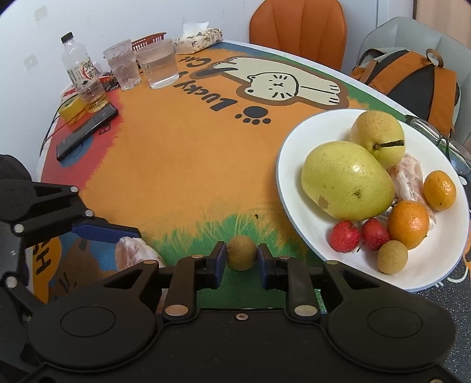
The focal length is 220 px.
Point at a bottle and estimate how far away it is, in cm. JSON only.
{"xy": [82, 71], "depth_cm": 34.1}
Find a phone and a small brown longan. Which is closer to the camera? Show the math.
Phone: at (87, 131), depth ≈ 34.7 cm
Small brown longan: at (242, 256), depth ≈ 14.2 cm
Comparison: 14.2 < 34.7
Answer: small brown longan
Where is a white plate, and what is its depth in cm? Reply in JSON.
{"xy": [294, 183], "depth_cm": 18.5}
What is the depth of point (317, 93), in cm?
32.6
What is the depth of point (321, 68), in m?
0.396
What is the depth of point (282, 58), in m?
0.445
